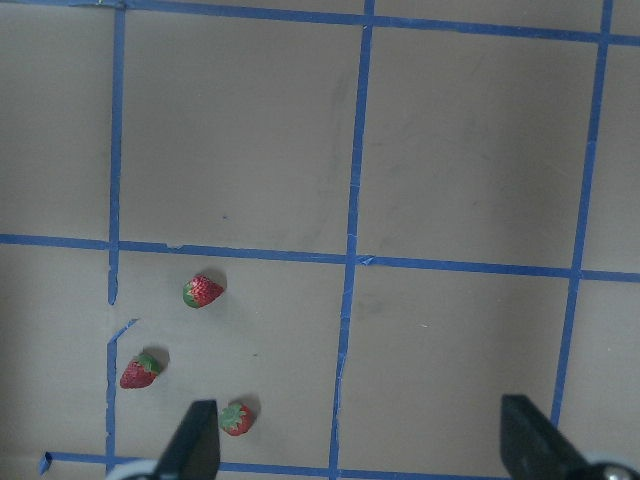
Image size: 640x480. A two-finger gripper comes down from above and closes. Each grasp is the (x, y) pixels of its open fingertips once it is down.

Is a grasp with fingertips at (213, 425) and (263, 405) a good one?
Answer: Yes

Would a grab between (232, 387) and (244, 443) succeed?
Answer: Yes

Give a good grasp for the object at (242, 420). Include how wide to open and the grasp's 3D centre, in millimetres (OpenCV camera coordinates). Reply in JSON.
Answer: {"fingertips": [[218, 422], [258, 409]], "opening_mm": 45, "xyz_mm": [-88, 186, 495]}

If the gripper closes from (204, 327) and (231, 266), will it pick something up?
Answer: No

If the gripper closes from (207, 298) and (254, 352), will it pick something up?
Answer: No

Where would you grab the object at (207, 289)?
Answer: [[185, 271], [220, 307]]

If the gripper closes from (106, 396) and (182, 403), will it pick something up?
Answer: No

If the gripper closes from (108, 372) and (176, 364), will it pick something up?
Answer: Yes

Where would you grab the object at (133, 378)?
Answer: [[125, 352], [163, 384]]

